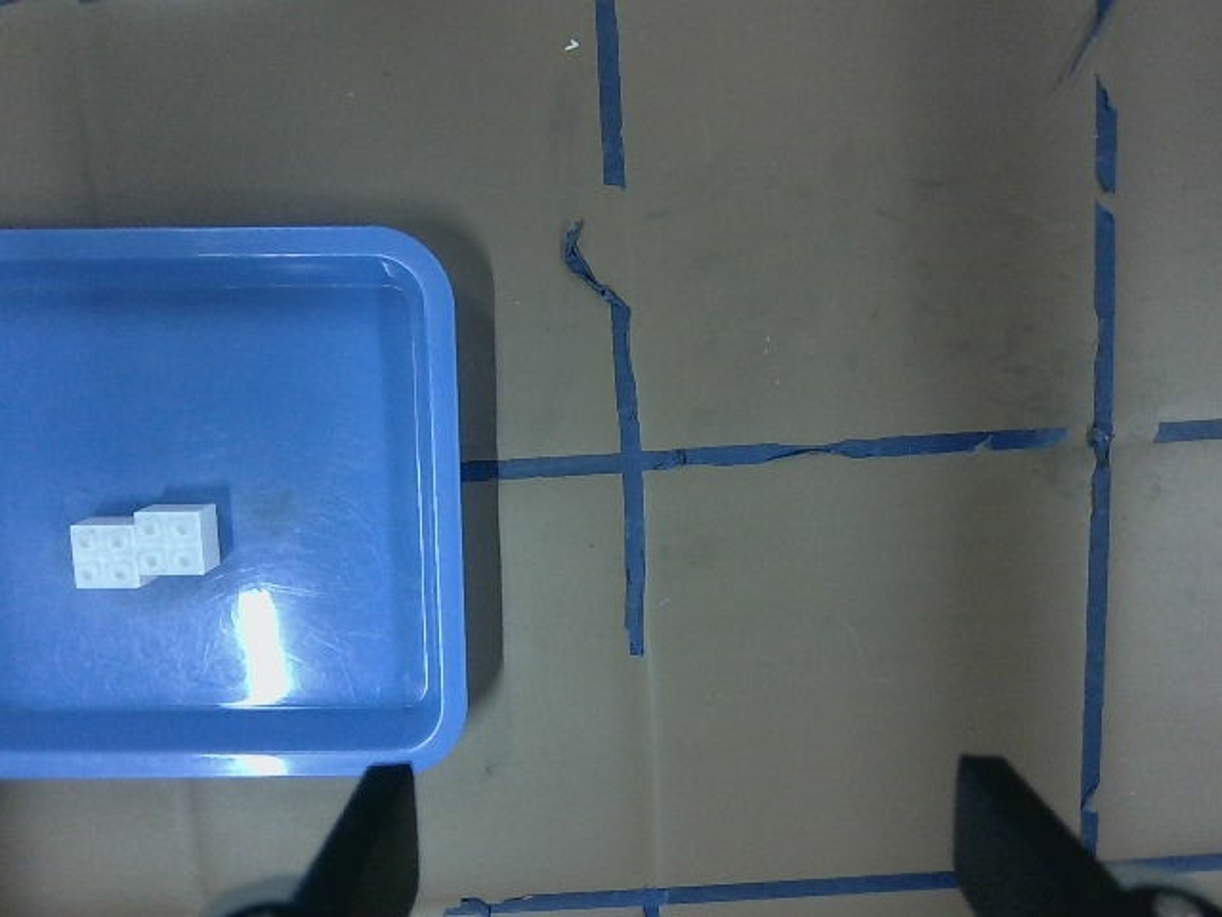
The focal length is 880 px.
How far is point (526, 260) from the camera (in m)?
0.431
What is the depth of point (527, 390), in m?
0.440
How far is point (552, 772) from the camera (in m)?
0.469
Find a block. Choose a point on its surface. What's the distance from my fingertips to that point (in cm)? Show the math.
Where the fingertips would meet: pixel (682, 784), depth ≈ 16.0 cm
Block: pixel (176, 533), depth ≈ 42.8 cm
Forward = object depth − fingertip depth = 42.8 − 16.0 = 26.8 cm
Right of the fingertips ≈ -22.7 cm
Down from the fingertips ≈ -2.1 cm
Total distance = √(forward² + right² + down²) = √(26.8² + (-22.7)² + (-2.1)²) = 35.2 cm
